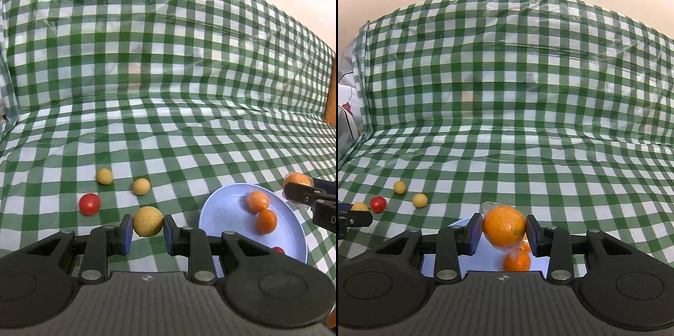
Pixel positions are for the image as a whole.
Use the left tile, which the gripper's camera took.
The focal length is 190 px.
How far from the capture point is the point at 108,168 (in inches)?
12.67

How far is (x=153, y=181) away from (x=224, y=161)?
0.158 metres

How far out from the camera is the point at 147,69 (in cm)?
46.9

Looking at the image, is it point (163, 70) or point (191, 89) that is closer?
point (163, 70)

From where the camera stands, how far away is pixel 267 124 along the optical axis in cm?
55.1

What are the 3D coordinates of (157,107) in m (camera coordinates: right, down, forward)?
(-0.025, -0.154, 0.476)

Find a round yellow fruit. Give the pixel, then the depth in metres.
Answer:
[147, 221], 0.141 metres

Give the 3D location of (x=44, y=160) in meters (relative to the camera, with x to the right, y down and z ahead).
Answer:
(-0.222, -0.016, 0.297)

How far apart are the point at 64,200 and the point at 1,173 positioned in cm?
14.5

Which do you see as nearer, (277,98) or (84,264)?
(84,264)

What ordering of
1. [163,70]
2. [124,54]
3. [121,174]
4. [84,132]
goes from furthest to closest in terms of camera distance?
[163,70] → [124,54] → [84,132] → [121,174]

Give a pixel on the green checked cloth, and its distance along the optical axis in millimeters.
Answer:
(180,128), 439 millimeters

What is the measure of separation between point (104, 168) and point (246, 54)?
1.863ft

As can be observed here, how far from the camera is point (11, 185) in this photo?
0.792 feet

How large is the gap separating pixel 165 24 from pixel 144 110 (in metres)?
0.251

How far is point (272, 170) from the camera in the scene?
40.3 cm

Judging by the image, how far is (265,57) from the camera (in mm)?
541

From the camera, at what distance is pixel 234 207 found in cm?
30.4

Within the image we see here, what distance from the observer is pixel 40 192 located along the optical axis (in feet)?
0.833

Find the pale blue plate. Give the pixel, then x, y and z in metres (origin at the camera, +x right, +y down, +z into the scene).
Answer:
(219, 217), at (0.081, 0.075, 0.285)
